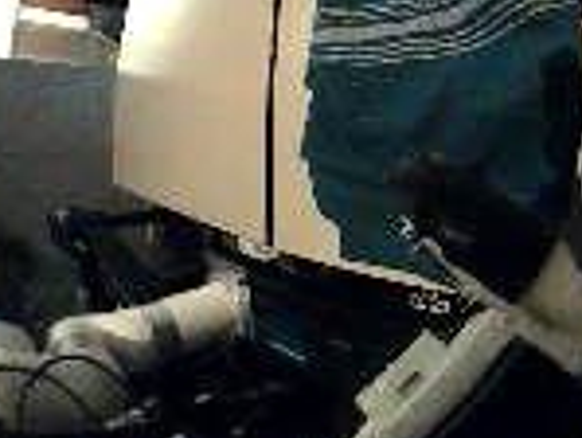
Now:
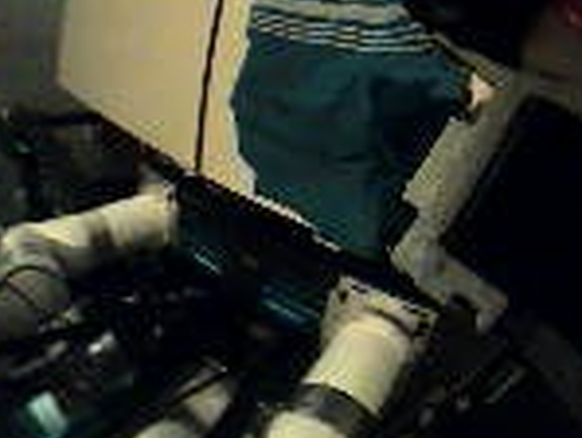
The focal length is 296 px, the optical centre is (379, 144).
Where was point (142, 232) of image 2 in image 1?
[212, 323]
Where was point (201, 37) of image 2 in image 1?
[257, 102]
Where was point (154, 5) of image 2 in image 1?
[204, 86]
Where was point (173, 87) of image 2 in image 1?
[235, 161]
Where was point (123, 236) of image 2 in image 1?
[189, 328]
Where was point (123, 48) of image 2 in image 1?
[177, 135]
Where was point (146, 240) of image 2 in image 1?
[217, 332]
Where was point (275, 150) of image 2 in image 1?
[358, 192]
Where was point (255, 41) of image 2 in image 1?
[320, 82]
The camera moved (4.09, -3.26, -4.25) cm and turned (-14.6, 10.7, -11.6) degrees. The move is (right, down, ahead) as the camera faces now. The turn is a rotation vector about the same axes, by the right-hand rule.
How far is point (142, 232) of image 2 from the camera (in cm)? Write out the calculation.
Match in image 1: (212, 323)
Lens distortion: too large to triangulate
Estimated depth ≈ 42.1 cm
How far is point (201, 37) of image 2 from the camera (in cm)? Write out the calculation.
Match in image 1: (257, 102)
Lens distortion: too large to triangulate
Estimated depth ≈ 34.1 cm
